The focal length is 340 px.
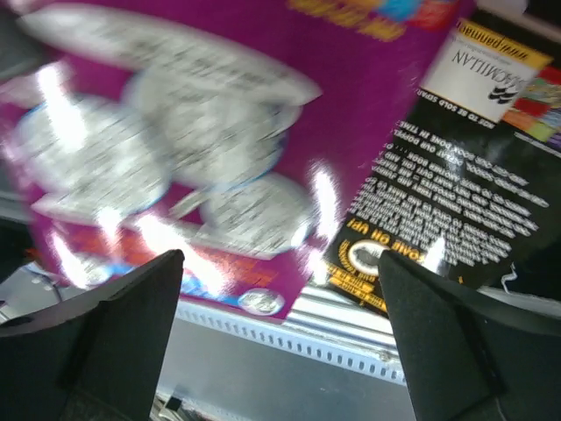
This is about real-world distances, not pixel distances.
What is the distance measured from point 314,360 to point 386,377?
0.078 meters

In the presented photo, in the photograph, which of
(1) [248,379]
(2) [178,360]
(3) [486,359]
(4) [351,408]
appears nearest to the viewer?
(3) [486,359]

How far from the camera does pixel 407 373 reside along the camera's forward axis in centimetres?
11.8

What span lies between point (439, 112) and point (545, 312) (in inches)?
6.85

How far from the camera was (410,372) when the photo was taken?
115 millimetres

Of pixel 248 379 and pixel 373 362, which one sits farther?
pixel 248 379

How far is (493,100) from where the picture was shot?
137 millimetres

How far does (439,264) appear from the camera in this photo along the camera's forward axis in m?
0.202

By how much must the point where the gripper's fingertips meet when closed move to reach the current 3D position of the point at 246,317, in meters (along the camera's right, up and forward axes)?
(-0.039, -0.092, 0.223)

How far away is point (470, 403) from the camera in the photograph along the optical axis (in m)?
0.078

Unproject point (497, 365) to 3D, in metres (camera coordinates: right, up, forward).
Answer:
(0.043, -0.030, 0.068)

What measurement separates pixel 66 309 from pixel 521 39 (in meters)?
0.168

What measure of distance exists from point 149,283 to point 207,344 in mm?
385

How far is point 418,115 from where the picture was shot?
15.3cm

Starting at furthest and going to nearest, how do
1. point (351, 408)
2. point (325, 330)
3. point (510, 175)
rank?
point (351, 408) > point (325, 330) > point (510, 175)

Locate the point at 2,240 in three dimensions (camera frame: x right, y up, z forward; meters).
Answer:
(-0.343, -0.032, 0.413)

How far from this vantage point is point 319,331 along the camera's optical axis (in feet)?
1.116

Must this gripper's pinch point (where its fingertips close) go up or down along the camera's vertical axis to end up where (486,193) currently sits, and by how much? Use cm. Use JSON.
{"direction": "up", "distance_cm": 2.9}

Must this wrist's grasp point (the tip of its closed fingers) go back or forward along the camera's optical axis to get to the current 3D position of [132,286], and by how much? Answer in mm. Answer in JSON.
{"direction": "back", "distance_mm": 48}

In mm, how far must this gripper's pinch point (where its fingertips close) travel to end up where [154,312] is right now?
55

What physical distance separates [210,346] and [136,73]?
0.405 m

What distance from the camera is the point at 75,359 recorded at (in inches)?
2.90

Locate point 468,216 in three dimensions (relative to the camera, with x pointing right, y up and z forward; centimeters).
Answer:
(9.5, -0.1, 17.5)

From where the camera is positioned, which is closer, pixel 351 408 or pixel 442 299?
pixel 442 299

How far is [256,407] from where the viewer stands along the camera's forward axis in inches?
22.34

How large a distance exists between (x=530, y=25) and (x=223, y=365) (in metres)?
0.498
